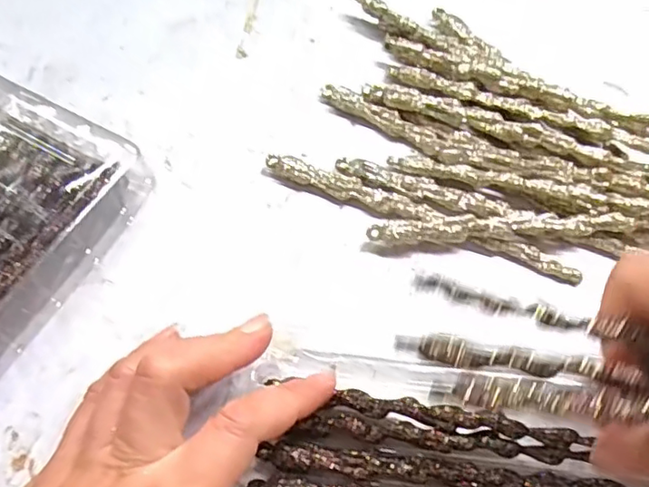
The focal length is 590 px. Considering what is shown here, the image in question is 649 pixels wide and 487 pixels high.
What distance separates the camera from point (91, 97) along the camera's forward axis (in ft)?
1.08

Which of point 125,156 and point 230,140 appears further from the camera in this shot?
point 230,140

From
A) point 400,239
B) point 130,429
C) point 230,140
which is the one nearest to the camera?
point 130,429

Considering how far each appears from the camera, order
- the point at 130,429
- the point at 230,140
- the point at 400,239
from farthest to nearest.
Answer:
1. the point at 230,140
2. the point at 400,239
3. the point at 130,429

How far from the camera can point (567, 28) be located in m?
0.34

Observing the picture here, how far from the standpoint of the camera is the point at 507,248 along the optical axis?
272 millimetres

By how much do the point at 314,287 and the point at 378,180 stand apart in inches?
2.43

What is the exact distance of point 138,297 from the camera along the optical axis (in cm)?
27.1

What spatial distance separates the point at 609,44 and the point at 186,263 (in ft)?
0.86

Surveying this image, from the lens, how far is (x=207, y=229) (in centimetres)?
29.1

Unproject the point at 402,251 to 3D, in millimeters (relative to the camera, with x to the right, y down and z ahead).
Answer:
(37, 4, 279)

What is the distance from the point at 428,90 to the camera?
1.034 ft

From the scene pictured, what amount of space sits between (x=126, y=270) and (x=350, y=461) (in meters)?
0.14

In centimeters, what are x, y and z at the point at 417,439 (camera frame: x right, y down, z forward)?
(3.6, 7.5, 22.5)

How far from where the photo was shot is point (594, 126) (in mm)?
283

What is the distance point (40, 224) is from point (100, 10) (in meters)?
0.16

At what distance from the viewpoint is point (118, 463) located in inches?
7.82

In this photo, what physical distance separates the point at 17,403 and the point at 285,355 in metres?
0.12

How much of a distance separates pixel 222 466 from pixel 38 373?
0.11m

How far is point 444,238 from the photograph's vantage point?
0.27 m

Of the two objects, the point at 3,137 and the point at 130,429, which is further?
the point at 3,137

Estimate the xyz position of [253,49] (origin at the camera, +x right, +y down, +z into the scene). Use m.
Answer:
(-0.041, -0.113, 0.344)

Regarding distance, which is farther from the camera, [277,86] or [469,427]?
[277,86]
